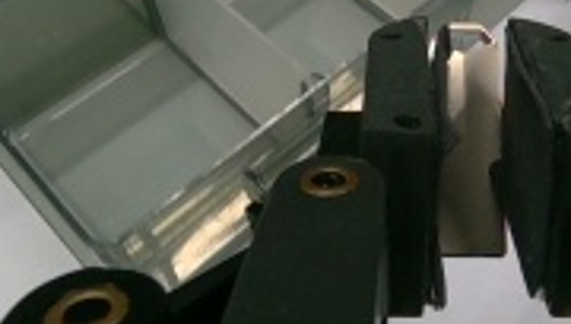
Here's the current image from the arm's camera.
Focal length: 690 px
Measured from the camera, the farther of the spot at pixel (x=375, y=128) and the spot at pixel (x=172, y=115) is the spot at pixel (x=172, y=115).
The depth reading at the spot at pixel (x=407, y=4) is 0.185 m.
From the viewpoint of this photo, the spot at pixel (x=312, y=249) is 0.064 m away.
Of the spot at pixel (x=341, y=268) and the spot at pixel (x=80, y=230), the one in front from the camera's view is the spot at pixel (x=341, y=268).
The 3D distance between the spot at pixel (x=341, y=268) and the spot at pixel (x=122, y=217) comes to 0.119 m.
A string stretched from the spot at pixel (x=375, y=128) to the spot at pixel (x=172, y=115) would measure 0.115 m.
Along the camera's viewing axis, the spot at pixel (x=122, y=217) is 0.173 m out.
